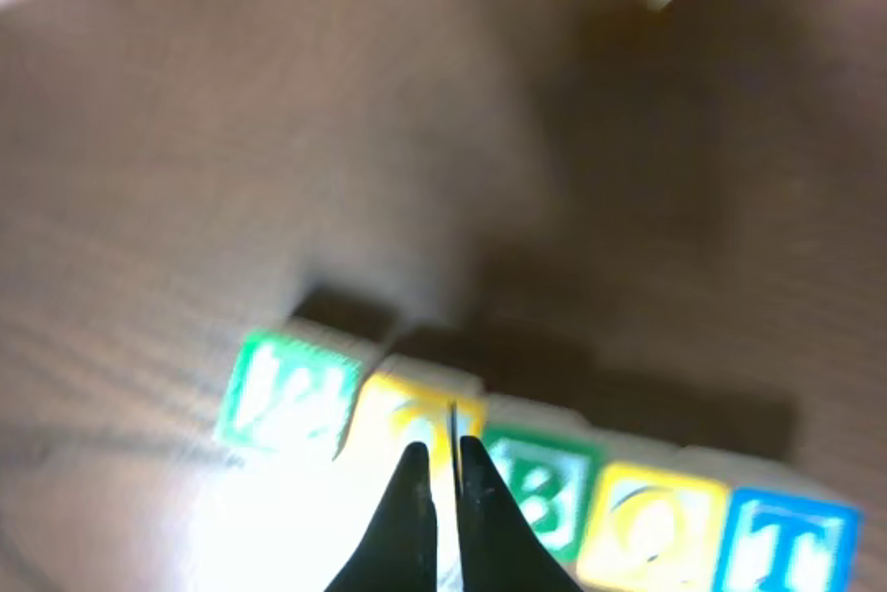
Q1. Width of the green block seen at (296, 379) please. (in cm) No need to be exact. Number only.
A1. 3

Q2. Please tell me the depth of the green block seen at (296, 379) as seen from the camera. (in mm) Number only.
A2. 130

